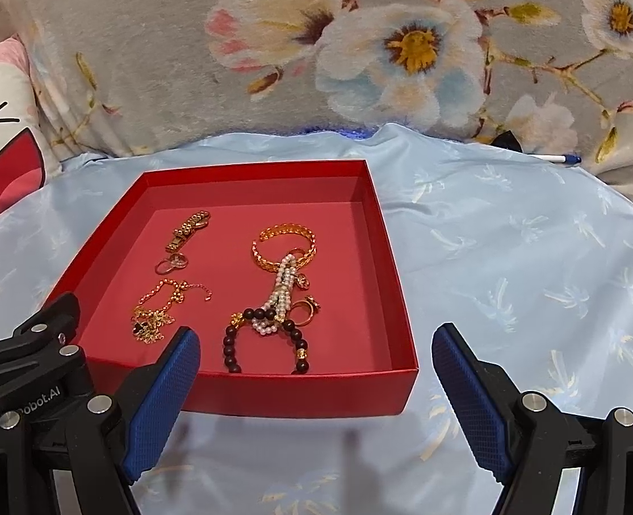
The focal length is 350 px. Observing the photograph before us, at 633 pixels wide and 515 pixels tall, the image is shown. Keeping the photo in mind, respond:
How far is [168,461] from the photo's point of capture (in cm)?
16.2

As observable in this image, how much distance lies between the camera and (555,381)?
0.615 feet

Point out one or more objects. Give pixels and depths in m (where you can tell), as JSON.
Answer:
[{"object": "pearl strand", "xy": [280, 299]}, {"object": "gold bangle", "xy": [283, 245]}, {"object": "dark bead bracelet", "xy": [266, 339]}, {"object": "gold watch", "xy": [189, 228], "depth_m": 0.330}, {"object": "gold chain bracelet", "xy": [155, 313]}, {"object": "shallow red box", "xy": [314, 398], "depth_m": 0.172}]

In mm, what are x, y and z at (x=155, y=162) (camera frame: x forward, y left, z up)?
(452, 230, 133)

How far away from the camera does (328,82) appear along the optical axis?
0.417 m

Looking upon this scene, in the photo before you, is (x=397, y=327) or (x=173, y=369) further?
(x=397, y=327)

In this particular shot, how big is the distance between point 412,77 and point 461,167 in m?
0.136

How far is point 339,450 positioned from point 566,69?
0.498 meters

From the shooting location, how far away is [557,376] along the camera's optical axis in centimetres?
19.0

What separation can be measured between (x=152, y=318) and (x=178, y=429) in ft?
0.322

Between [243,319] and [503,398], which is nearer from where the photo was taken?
[503,398]

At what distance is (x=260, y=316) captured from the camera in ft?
0.780

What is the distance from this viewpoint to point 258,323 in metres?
0.240

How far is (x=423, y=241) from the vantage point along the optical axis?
310 mm

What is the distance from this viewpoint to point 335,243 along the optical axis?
31.6cm

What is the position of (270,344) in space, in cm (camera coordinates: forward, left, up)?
(23.1, 3.1, -5.9)

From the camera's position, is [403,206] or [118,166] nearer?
[403,206]

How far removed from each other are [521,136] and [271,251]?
39.3cm
